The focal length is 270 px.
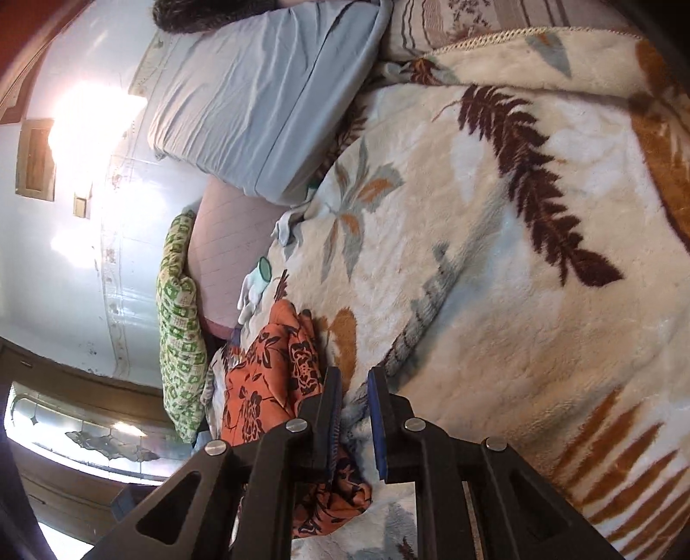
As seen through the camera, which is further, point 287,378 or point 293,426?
point 287,378

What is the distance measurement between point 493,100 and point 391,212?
14.6 cm

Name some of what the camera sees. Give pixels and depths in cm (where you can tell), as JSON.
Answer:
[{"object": "wall", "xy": [65, 266]}, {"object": "glove", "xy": [254, 289], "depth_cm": 54.5}, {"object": "orange garment", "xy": [267, 374], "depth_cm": 26.5}, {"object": "blanket", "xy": [497, 279], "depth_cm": 13.9}]

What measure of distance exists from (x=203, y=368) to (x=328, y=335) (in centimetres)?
59.2

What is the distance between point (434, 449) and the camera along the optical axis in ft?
0.212

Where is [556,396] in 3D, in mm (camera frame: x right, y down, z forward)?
(99, 45, 93)

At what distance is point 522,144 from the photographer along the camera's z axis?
0.127 m

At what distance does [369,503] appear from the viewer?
167 mm

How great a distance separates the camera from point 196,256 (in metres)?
0.574

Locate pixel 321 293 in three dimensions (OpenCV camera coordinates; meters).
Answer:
(-0.035, -0.011, 0.325)

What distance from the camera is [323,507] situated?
170mm

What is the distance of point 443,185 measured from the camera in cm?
18.8

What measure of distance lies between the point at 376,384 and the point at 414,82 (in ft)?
1.062

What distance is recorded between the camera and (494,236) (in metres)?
0.144

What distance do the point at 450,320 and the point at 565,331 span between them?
0.075 meters

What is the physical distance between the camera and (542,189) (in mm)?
118

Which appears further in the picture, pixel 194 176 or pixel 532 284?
pixel 194 176

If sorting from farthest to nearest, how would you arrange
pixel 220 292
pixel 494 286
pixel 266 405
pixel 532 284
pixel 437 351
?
pixel 220 292
pixel 266 405
pixel 437 351
pixel 494 286
pixel 532 284
